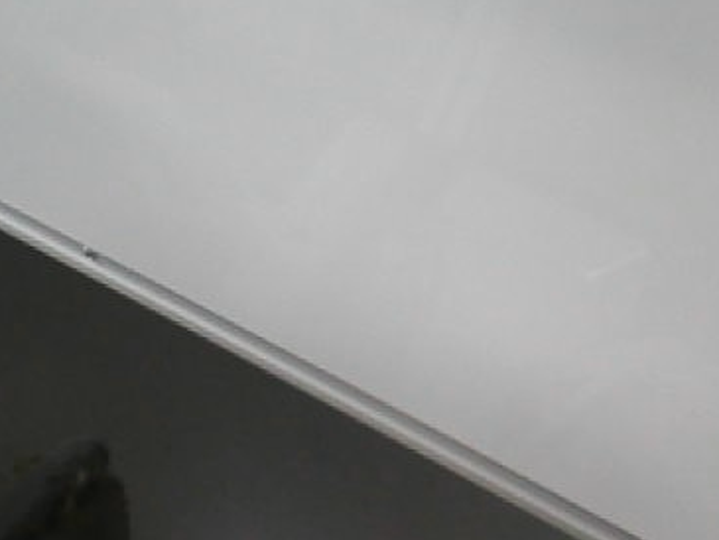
Prompt: From where this photo was taken, how far away is point x=125, y=531?
Response: 11.6 cm.

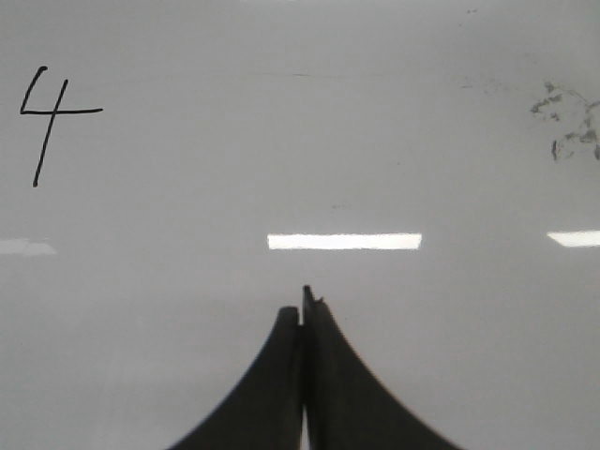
Prompt: From where this photo was taken, how far away is point x=319, y=310?
Response: 10.8 cm.

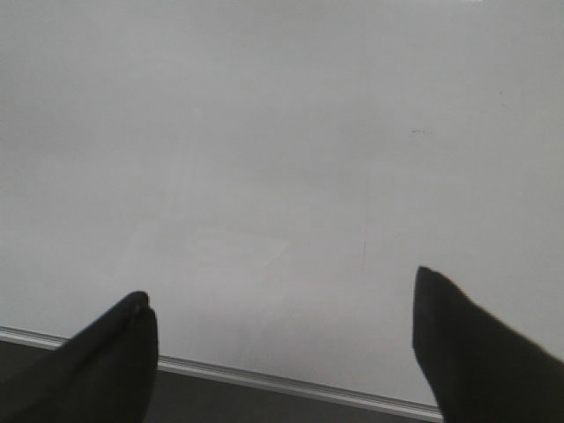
Prompt: From where this photo was taken, how far away is point x=55, y=389?
Response: 7.1 cm.

